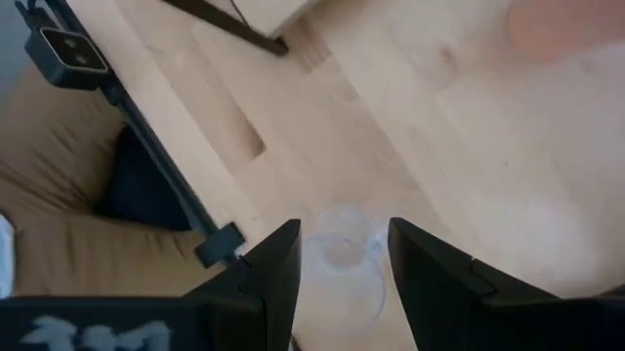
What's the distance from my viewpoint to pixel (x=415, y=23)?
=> Looks like 244mm.
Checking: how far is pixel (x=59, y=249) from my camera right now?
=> I'd estimate 552mm.
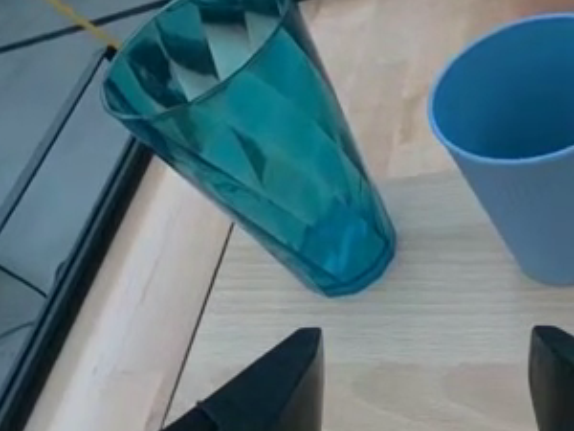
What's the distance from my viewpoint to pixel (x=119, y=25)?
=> Looks like 3137mm.
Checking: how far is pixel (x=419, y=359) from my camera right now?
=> I'd estimate 298mm.
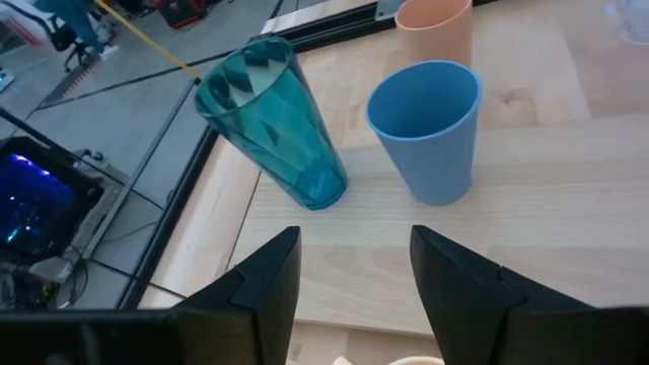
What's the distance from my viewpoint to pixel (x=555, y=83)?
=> Looks like 377mm.
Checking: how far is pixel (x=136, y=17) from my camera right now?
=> I'd estimate 4679mm.
